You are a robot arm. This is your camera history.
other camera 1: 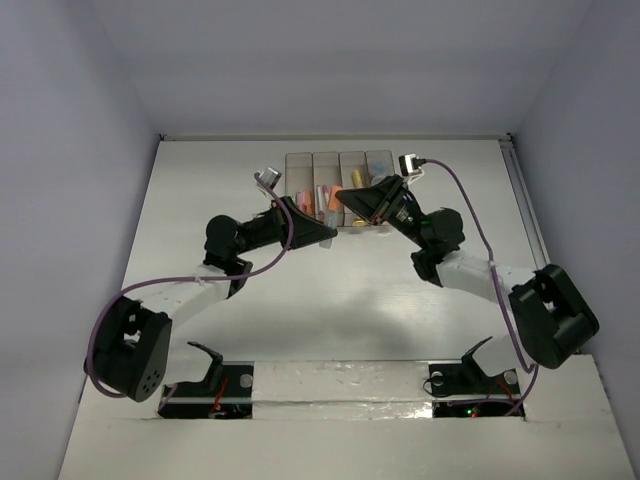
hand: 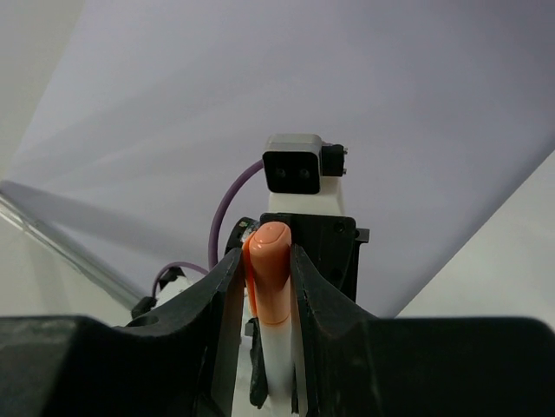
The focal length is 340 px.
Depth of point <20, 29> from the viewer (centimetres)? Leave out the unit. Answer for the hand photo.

67.5

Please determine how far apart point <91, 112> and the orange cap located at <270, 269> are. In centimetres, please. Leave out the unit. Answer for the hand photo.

72.4

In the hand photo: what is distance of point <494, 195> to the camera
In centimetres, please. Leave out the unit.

65.7

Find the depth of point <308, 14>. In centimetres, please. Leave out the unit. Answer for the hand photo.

62.3

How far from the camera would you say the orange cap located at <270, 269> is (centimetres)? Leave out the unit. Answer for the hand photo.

13.3

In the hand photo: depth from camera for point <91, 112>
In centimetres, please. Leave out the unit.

70.3

